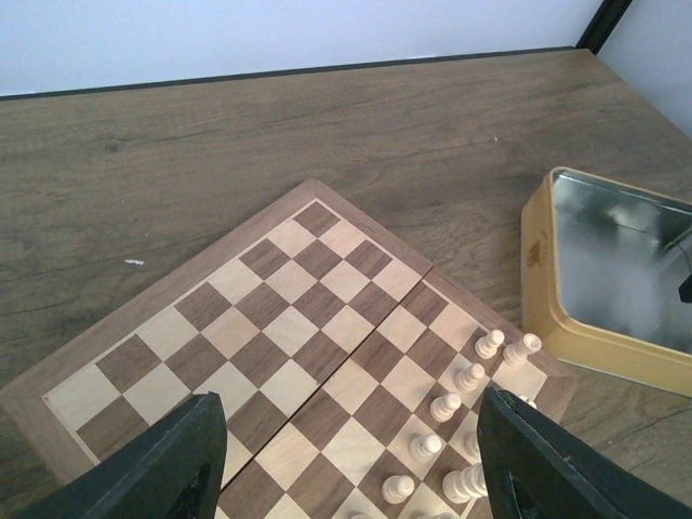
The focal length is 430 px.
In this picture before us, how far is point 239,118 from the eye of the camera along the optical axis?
472 mm

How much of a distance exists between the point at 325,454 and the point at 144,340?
0.146 m

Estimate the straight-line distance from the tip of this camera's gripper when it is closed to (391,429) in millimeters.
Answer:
204

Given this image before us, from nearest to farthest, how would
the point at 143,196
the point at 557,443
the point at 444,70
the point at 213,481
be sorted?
the point at 557,443 → the point at 213,481 → the point at 143,196 → the point at 444,70

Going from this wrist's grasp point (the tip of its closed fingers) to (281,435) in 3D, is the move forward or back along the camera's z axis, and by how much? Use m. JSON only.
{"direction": "forward", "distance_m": 0.174}

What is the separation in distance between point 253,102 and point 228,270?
252 millimetres

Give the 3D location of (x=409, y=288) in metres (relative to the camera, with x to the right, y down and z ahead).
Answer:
(0.048, 0.020, 0.347)

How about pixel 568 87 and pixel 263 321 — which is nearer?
pixel 263 321

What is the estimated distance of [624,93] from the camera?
0.634 metres

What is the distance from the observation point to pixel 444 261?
40.2 cm

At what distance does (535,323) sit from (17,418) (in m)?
0.370

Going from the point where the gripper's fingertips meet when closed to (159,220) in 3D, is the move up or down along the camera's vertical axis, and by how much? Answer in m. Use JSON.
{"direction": "up", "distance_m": 0.073}

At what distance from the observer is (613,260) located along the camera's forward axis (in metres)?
0.435

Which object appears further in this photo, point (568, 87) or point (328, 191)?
point (568, 87)

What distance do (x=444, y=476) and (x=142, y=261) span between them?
0.285 meters

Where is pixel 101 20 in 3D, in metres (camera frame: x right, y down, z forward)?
(-0.261, -0.255, 0.439)

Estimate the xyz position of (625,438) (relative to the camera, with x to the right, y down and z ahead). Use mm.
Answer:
(216, 138, 329)

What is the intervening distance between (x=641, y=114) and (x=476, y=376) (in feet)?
1.809

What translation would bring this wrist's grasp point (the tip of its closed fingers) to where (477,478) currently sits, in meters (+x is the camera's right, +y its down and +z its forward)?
(0.071, 0.086, 0.141)

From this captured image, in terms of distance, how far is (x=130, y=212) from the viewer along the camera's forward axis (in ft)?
1.242

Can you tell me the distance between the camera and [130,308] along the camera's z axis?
30.2 centimetres

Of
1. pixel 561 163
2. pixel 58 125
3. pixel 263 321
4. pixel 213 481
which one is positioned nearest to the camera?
pixel 213 481

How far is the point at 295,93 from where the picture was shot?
51.3 cm

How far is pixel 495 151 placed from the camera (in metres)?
0.508

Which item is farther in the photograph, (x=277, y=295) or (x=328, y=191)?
(x=328, y=191)

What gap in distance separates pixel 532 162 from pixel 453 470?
379 millimetres

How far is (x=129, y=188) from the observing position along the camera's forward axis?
1.292ft
